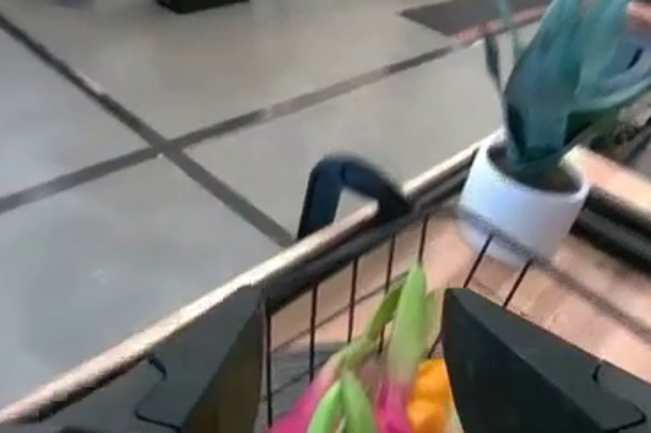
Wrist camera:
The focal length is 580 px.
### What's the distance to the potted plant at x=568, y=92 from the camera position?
41.7 cm

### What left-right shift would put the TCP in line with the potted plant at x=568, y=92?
right: 17.7 cm

